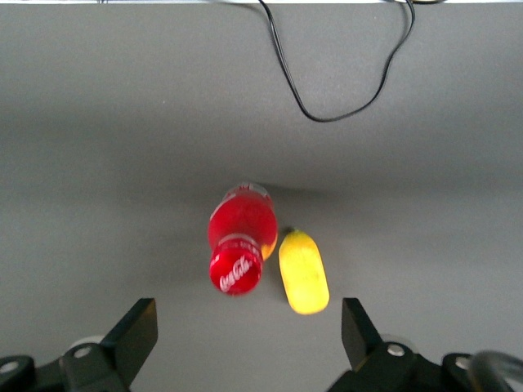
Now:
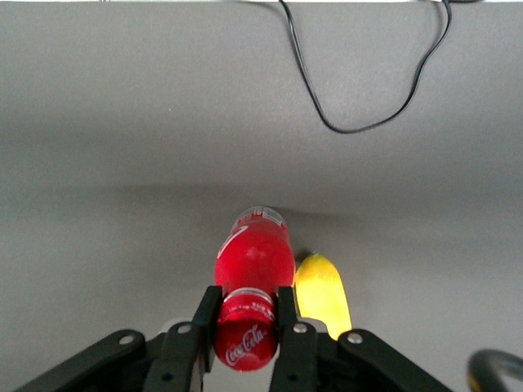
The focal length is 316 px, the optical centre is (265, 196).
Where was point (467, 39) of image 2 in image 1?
[430, 36]
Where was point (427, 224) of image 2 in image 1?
[398, 203]
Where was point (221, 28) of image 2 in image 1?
[209, 28]
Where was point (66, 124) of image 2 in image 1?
[69, 116]
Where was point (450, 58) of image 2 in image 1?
[415, 53]
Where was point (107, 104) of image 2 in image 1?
[106, 97]
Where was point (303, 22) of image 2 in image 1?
[283, 22]
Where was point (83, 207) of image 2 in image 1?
[86, 191]
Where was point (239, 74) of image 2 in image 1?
[226, 69]
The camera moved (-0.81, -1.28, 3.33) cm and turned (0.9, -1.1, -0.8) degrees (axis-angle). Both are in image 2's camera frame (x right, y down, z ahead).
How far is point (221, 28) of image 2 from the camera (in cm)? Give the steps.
Same point in image 1: (209, 28)
Lens distortion: small
Corrected for the turn = (209, 28) rotated by (-0.9, 1.1, 0.8) degrees = (218, 34)
Parallax in y = 34 - 28 = 6 px, too small to triangulate
Depth by eye ≈ 28.1 cm
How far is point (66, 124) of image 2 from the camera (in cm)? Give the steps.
Same point in image 1: (69, 116)
Lens distortion: small
Corrected for the turn = (69, 116) rotated by (-0.9, 1.1, 0.8) degrees = (79, 120)
Parallax in x = 79 - 66 = 13 px
Pixels from centre = 79 - 265 = -186 px
Depth = (focal length × move right - pixels from centre × move ahead) / parallax = (316 × (-0.81) - (-186) × 3.33) / 13 = (-255.96 - (-619.38)) / 13 = 363.42 / 13 = 28.0 cm
